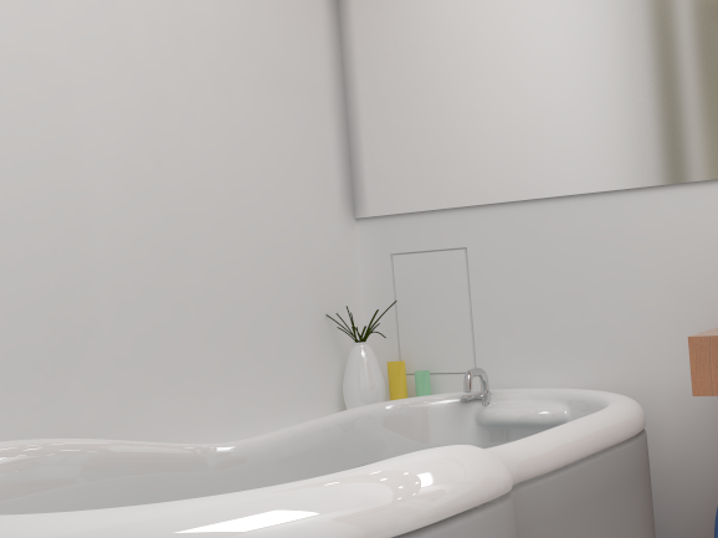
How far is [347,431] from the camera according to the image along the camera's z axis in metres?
2.57

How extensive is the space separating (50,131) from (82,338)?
418 mm

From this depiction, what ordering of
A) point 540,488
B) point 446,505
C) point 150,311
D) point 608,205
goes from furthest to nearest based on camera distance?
point 608,205 → point 150,311 → point 540,488 → point 446,505

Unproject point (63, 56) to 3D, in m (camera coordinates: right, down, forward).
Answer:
(-0.59, -0.43, 2.27)

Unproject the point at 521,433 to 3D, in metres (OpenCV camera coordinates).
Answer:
(0.40, 0.40, 2.69)

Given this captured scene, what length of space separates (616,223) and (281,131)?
88 cm

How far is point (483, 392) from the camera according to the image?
2733mm

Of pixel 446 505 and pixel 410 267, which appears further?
pixel 410 267

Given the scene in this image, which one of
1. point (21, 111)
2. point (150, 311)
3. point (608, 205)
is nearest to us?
point (21, 111)

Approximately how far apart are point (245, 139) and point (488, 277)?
72 centimetres

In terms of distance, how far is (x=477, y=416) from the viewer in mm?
2718

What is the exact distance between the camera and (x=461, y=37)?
2870mm

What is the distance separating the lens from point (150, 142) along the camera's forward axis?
245cm

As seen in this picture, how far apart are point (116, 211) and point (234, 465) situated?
0.59 metres

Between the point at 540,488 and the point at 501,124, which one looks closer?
the point at 540,488

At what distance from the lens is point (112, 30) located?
238cm

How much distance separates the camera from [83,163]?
7.51 feet

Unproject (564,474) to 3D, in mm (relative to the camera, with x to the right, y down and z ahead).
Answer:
(377, 376, 2002)

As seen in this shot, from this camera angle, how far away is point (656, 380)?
2.62m

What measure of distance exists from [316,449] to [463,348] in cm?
62

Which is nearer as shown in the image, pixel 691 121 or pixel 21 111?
pixel 21 111

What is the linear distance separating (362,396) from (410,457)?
4.81 ft

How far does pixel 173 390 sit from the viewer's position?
8.07 feet
